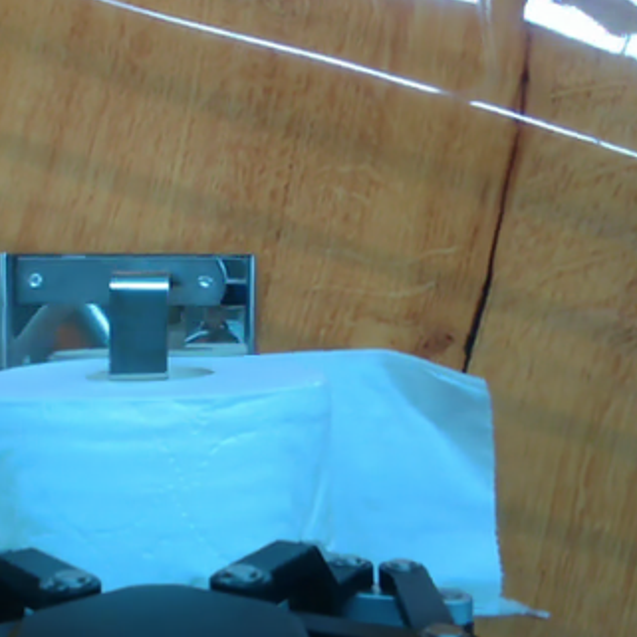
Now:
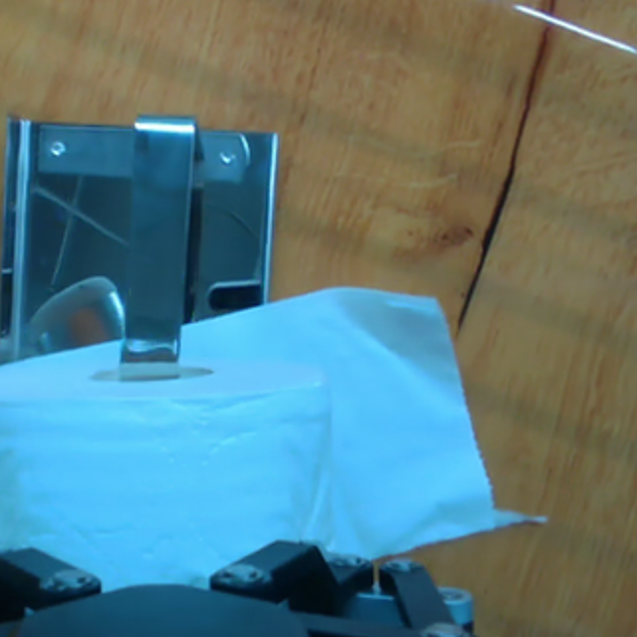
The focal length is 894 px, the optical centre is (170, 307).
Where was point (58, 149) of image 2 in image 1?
[36, 281]
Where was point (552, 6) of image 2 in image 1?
[523, 110]
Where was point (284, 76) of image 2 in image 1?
[258, 193]
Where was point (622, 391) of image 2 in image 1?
[611, 490]
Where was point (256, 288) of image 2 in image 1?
hidden
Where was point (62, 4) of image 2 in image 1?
[32, 134]
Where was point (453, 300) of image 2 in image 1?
hidden
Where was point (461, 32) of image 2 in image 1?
[432, 140]
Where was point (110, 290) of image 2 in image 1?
hidden
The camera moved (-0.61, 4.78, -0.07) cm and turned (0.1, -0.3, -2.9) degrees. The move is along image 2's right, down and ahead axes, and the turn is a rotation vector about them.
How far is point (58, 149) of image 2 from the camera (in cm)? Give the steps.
In image 1: (36, 281)
Lens distortion: small
Corrected for the turn = (36, 281) rotated by (-0.1, 0.3, 2.9) degrees = (42, 276)
Disparity in y = 276 - 149 = 127 px
Pixels from centre = 276 - 307 = -31 px
Depth = (focal length · move down - pixels from centre · move ahead) / disparity = (894 · 4.78 - (-31) · (-0.07)) / 127 = (4273.32 - 2.17) / 127 = 4271.15 / 127 = 33.6 cm
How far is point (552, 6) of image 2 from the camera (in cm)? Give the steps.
In image 1: (523, 110)
Lens distortion: small
Corrected for the turn = (523, 110) rotated by (-0.1, 0.3, 2.9) degrees = (538, 129)
Disparity in y = 129 - 6 = 123 px
Pixels from centre = 129 - 307 = -178 px
Depth = (focal length · move down - pixels from centre · move ahead) / disparity = (894 · 4.78 - (-178) · (-0.07)) / 123 = (4273.32 - 12.46) / 123 = 4260.86 / 123 = 34.6 cm
